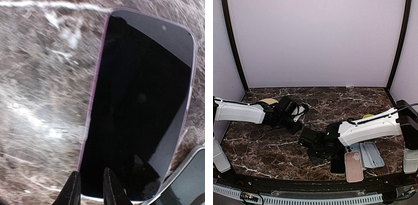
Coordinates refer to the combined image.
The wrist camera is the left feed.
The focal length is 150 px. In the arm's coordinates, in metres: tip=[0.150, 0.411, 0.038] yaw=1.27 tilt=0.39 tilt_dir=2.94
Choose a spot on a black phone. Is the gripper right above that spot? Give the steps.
Black phone: at (142, 107)
Spot straight below the gripper: (93, 163)
Offset right in the image ≈ 0.039 m
Offset up in the image ≈ 0.047 m
Image right, in the arm's axes = (cos(yaw), sin(yaw)) = (cos(1.27), sin(1.27)) = (0.296, 0.955)
Image up, in the arm's axes = (-sin(yaw), cos(yaw)) = (-0.955, 0.296)
Move = offset right × image right + offset up × image up = 0.039 × (0.296, 0.955) + 0.047 × (-0.955, 0.296) = (-0.033, 0.051) m
New position = tip + move = (0.150, 0.411) + (-0.033, 0.051) = (0.117, 0.462) m
Distance to move = √((-0.033)² + 0.051²) = 0.061 m
Lined up (within 0.02 m)? 0.061 ≥ 0.02, so no
